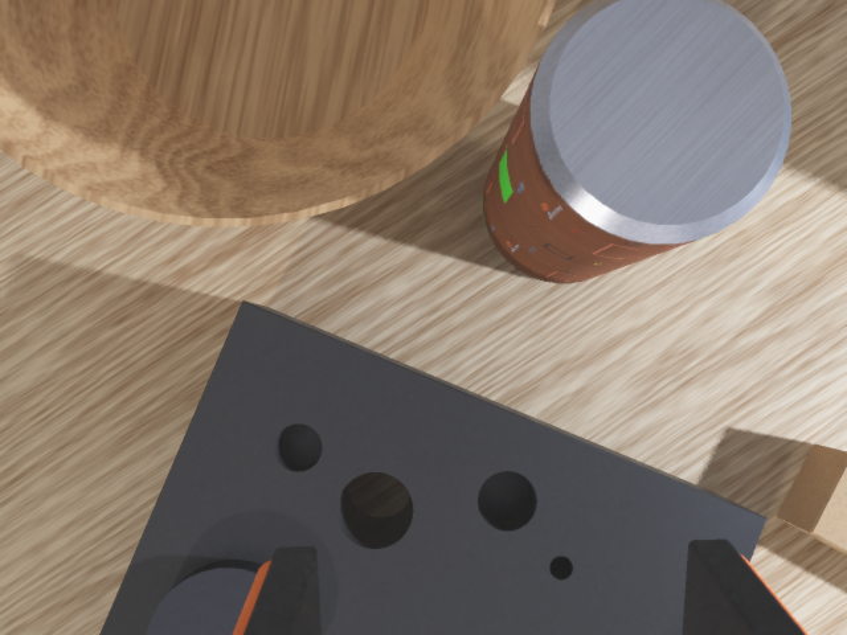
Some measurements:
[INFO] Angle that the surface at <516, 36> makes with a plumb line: 31 deg
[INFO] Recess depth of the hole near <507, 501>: 1.6 centimeters
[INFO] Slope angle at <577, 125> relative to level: 0 deg
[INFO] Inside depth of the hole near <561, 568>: 1.2 centimeters
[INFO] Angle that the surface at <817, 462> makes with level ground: 90 deg
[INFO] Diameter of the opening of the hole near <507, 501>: 2.1 centimeters
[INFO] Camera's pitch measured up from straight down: 3 deg
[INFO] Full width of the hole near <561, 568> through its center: 0.8 centimeters
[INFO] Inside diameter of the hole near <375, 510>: 2.7 centimeters
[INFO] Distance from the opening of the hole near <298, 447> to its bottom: 1.3 centimeters
